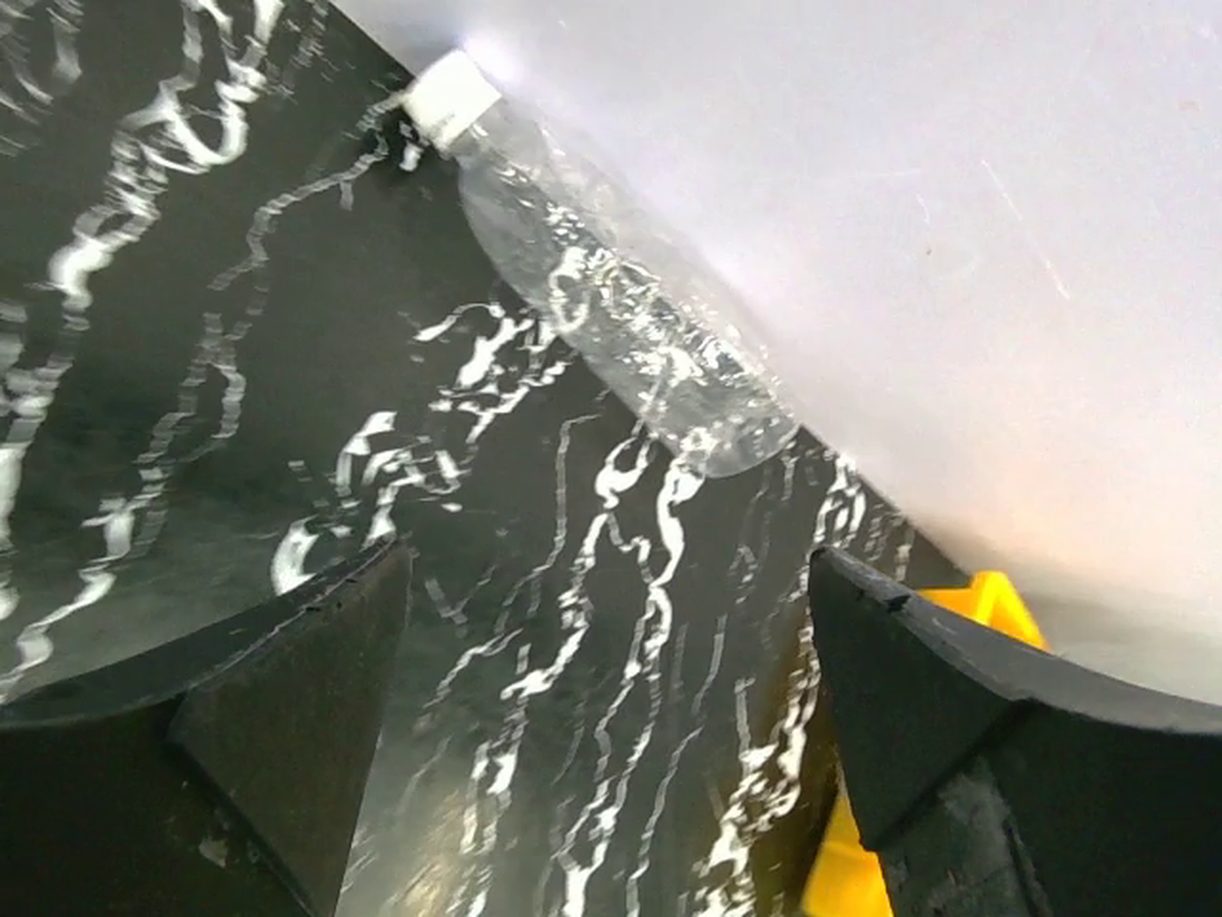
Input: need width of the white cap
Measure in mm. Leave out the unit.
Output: 32
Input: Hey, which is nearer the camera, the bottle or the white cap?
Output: white cap
